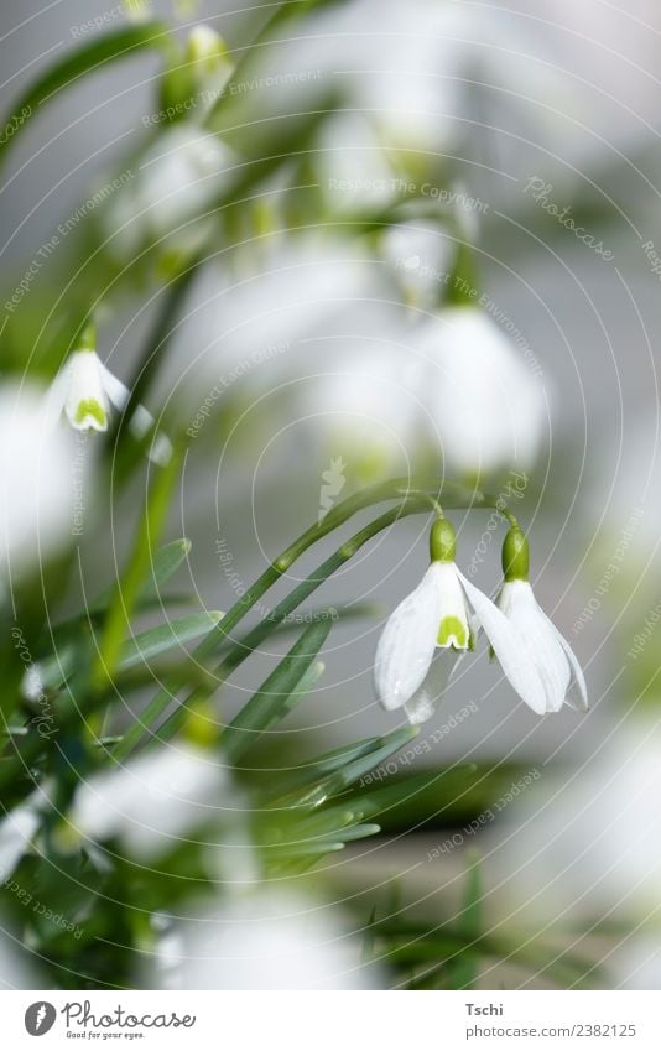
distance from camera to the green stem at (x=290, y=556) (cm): 26
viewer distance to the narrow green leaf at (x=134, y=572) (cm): 27
